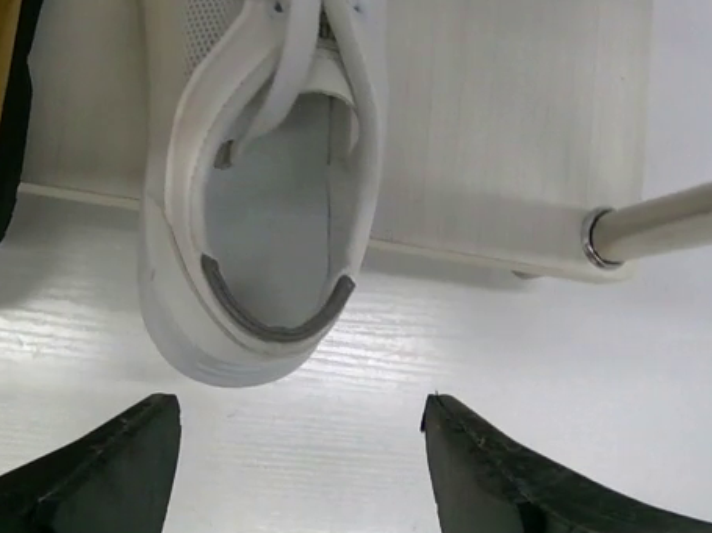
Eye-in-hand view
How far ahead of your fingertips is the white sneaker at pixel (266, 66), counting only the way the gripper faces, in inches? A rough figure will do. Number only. 3
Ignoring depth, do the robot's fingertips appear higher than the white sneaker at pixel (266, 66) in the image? no
